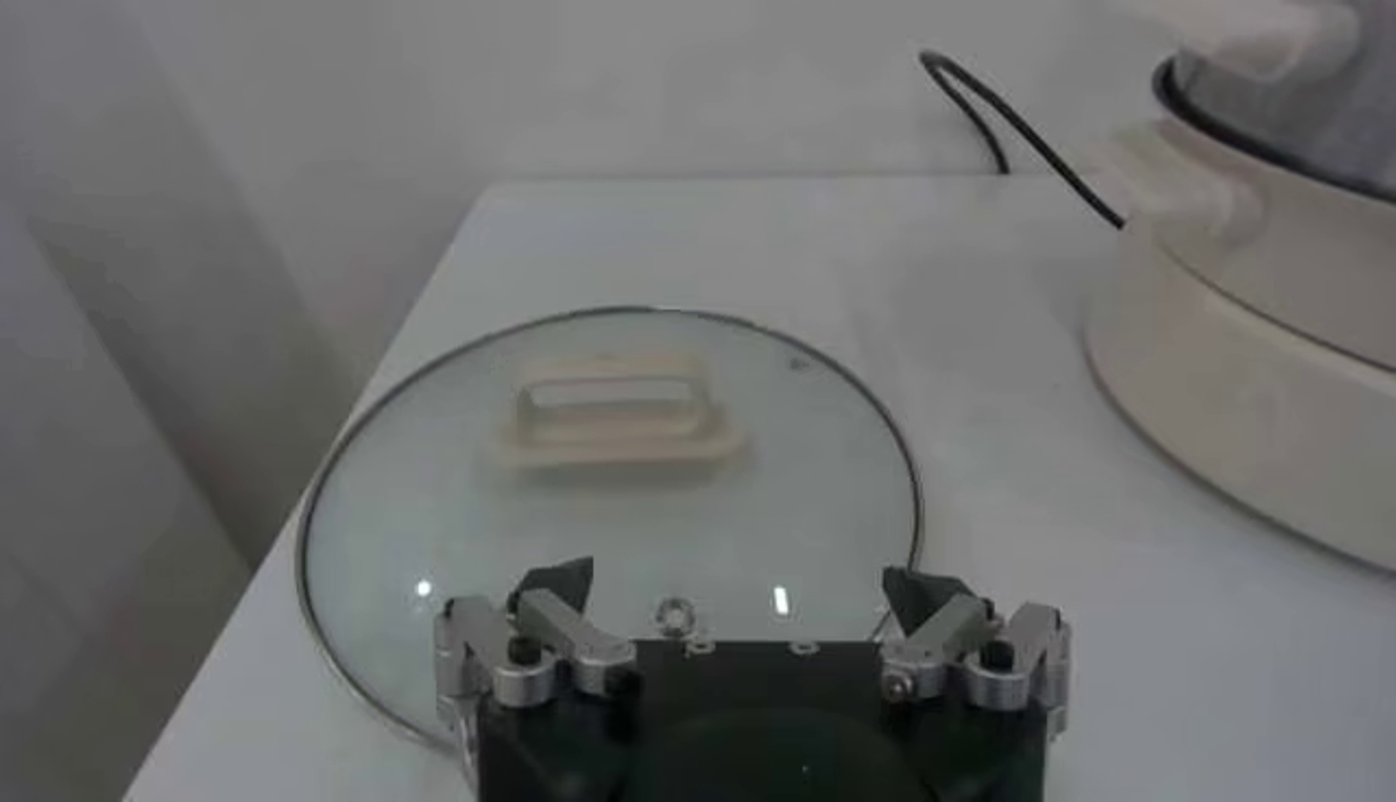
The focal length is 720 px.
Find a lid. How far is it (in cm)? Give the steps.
Location: (657, 441)
Opposite edges: (300, 578), (895, 431)
Apparent size = sqrt((895 - 300)**2 + (578 - 431)**2) = 613 px
Physical size ~ 27.9 cm
Distance from the camera = focal length * physical size / apparent size = 720 * 27.9 / 613 = 32.8 cm
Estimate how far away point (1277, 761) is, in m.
0.24
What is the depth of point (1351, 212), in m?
0.25
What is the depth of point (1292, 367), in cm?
28.5
